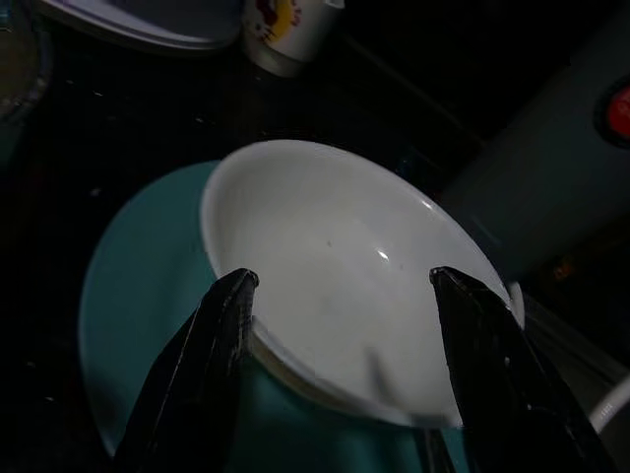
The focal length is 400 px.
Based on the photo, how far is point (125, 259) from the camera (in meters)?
0.162

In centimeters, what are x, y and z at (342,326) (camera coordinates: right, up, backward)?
(1.2, -4.5, -19.4)

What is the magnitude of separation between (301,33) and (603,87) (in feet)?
0.760

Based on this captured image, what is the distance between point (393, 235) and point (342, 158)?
5.3 cm

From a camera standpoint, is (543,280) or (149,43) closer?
(149,43)

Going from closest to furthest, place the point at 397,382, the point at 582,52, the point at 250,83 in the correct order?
the point at 397,382
the point at 582,52
the point at 250,83

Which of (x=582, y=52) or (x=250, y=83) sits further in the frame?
(x=250, y=83)

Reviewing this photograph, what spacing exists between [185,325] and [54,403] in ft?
0.288

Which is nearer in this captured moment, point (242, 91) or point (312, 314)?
point (312, 314)

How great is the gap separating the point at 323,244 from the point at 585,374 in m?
0.349

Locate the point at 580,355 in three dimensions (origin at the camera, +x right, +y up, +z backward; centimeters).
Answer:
(26.5, -12.2, -40.0)

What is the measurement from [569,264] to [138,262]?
38.6cm

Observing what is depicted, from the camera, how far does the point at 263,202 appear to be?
0.202 meters

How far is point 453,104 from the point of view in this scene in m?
0.418

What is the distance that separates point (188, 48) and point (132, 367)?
0.252m

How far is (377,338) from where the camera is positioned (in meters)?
0.194

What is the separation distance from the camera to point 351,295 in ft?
0.681

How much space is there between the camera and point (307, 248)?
21.7 cm

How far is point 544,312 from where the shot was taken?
393mm

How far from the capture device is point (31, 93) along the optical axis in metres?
0.140

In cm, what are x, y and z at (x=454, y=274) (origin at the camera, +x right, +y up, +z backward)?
(3.5, -1.0, -10.2)

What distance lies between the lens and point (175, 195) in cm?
19.6

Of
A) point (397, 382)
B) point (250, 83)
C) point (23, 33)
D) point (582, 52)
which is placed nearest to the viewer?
point (23, 33)
